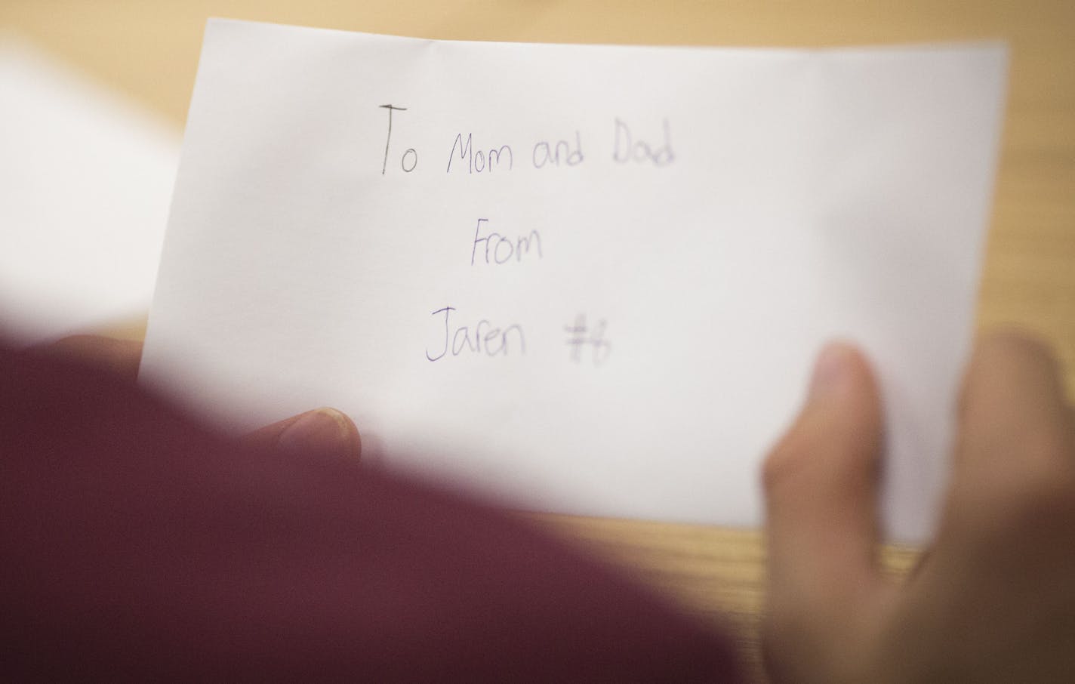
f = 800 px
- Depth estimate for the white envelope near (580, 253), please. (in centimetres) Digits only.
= 17.6
